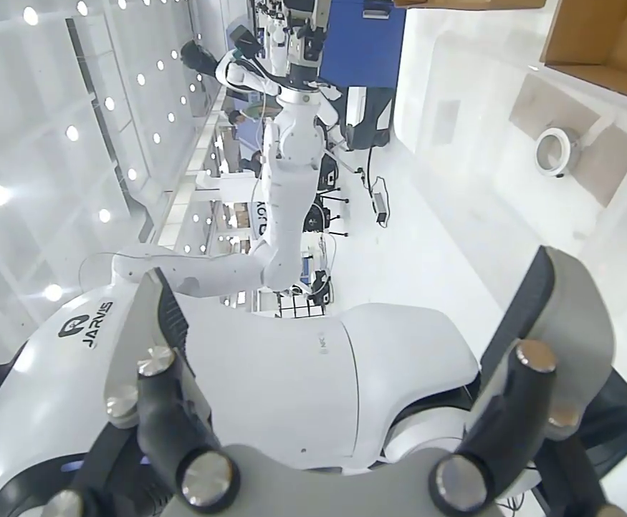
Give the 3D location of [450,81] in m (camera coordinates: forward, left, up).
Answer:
(0.409, -0.176, 0.221)

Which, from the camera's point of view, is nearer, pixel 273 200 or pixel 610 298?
pixel 610 298

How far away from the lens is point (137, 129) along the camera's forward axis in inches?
239.73

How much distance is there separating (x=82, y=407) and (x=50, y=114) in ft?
18.61

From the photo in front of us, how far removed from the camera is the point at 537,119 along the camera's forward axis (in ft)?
1.19

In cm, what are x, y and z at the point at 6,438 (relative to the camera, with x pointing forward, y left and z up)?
(33.6, 30.8, -18.1)

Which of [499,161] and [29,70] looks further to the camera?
[29,70]

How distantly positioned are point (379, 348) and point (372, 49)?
3.988 ft

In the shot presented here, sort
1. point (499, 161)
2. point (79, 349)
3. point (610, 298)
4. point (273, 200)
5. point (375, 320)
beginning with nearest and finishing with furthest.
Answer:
point (610, 298)
point (79, 349)
point (499, 161)
point (375, 320)
point (273, 200)

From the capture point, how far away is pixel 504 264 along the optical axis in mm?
362

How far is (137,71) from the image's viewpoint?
19.755ft

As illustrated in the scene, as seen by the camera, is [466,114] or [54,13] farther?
[54,13]

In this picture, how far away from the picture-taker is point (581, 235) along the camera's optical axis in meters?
0.32

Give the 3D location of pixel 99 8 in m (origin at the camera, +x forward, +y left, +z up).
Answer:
(5.244, 3.406, 4.000)

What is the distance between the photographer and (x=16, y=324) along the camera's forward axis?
13.188ft

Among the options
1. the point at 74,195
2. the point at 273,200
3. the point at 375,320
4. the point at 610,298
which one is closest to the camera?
the point at 610,298

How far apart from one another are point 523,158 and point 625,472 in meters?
0.67

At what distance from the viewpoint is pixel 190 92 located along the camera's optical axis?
7018 mm

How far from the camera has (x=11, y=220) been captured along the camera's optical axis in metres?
3.97

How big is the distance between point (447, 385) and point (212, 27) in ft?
27.58

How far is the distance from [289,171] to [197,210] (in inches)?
209.37

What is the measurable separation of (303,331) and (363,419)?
0.15 meters

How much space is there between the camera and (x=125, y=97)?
18.955 feet
